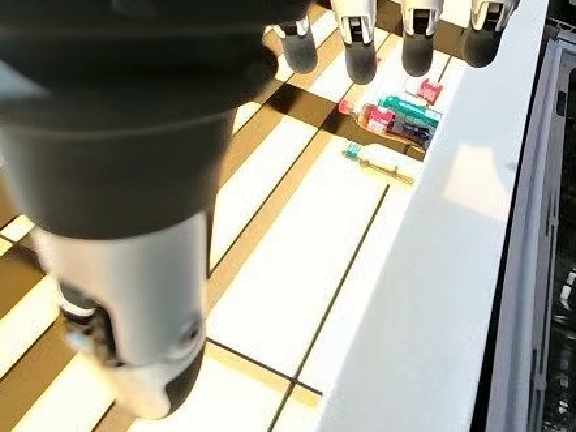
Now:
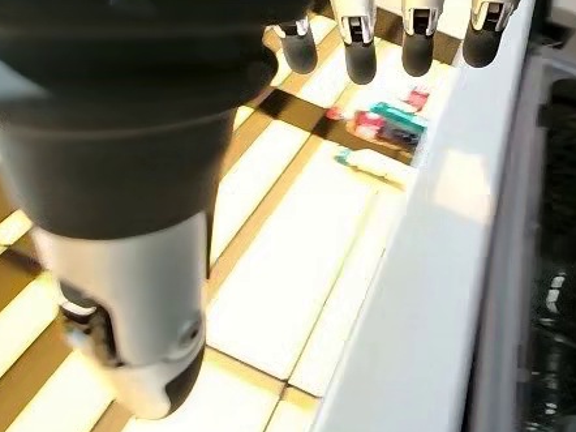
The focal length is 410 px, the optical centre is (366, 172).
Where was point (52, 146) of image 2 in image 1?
on the gripper
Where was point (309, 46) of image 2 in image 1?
on the gripper
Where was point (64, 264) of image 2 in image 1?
on the gripper
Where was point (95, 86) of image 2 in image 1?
on the gripper
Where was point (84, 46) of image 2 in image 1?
on the gripper
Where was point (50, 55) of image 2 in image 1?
on the gripper
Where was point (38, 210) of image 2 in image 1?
on the gripper
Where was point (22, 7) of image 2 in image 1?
on the gripper
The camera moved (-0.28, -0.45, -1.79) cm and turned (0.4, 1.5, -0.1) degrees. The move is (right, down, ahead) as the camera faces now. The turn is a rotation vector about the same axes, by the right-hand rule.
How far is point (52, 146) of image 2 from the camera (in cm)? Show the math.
Same point in image 1: it moves with the camera, so can't triangulate
Depth by eye ≈ 5.3 cm
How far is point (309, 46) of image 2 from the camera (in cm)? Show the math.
Same point in image 1: it moves with the camera, so can't triangulate
Depth by eye ≈ 15.4 cm
